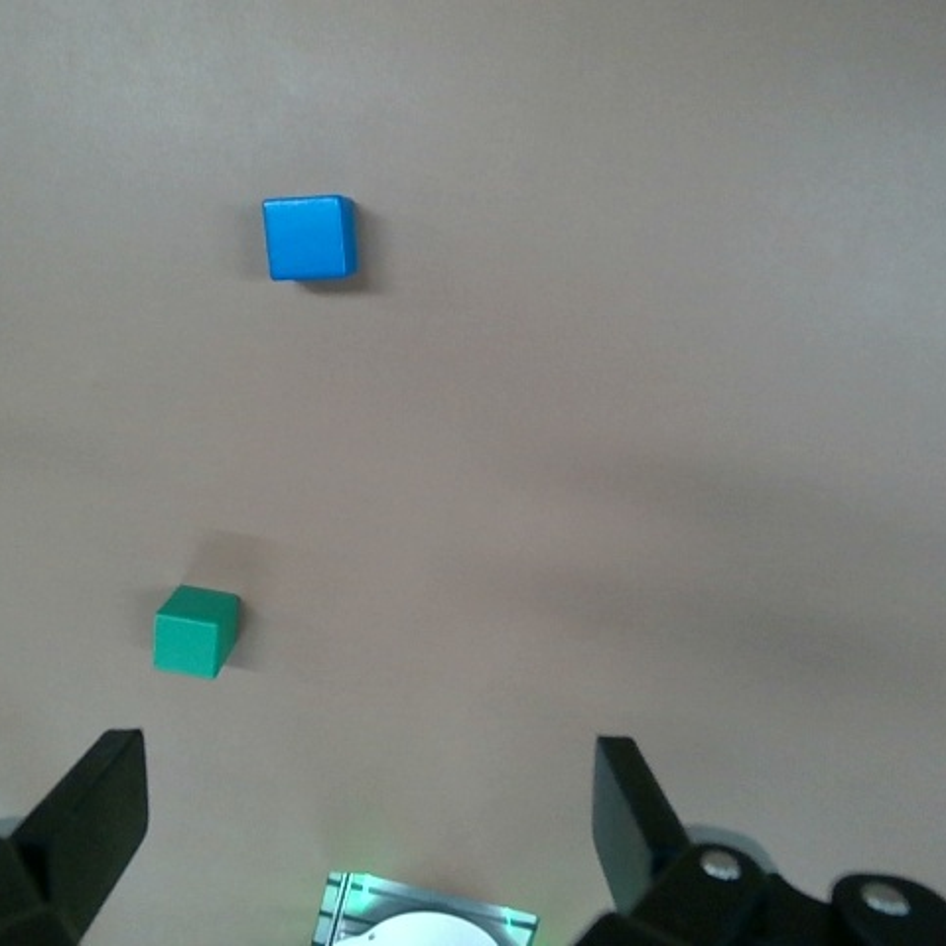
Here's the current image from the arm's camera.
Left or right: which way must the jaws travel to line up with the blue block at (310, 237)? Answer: Left
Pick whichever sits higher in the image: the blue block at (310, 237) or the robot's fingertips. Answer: The blue block at (310, 237)
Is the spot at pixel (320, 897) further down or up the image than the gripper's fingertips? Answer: Down
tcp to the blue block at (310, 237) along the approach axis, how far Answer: 336 mm
